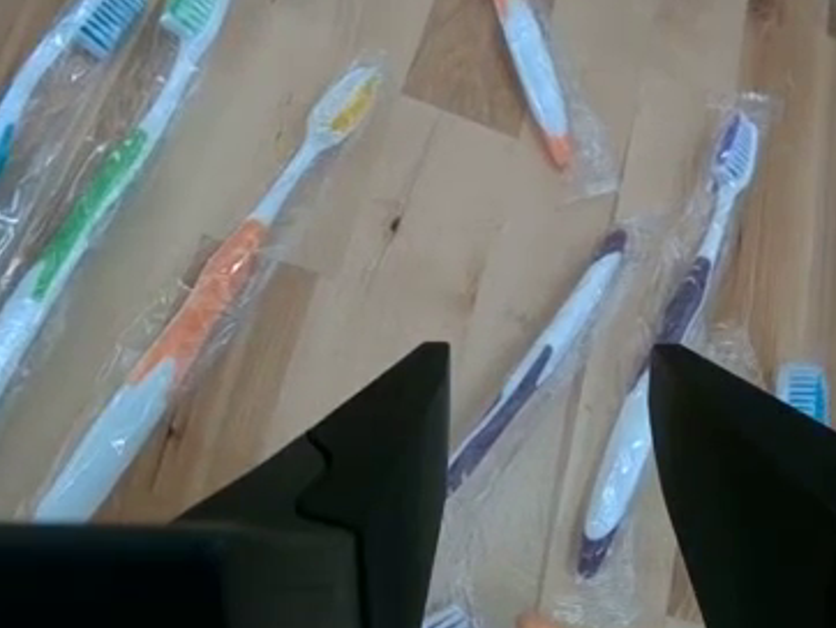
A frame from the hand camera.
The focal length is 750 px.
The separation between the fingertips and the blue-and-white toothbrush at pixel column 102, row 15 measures 0.21 m.
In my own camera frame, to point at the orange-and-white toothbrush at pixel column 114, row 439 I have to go down.
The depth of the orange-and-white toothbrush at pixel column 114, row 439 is 0.20 m.
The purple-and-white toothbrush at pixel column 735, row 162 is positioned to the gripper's right.
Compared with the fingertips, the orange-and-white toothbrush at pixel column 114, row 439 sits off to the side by 0.11 m to the left.
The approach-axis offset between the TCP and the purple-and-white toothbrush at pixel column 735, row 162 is 0.19 m.
